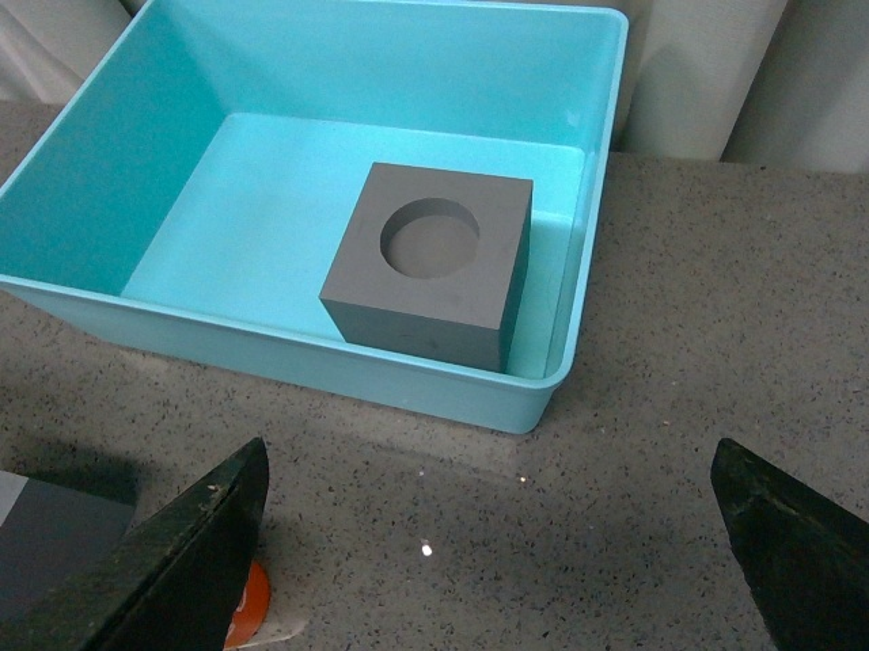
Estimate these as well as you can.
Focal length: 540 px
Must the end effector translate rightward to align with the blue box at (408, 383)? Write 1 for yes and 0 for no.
0

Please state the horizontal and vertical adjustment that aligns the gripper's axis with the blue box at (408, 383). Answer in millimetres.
left 21 mm, down 79 mm

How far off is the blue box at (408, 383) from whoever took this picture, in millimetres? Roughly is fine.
256 mm

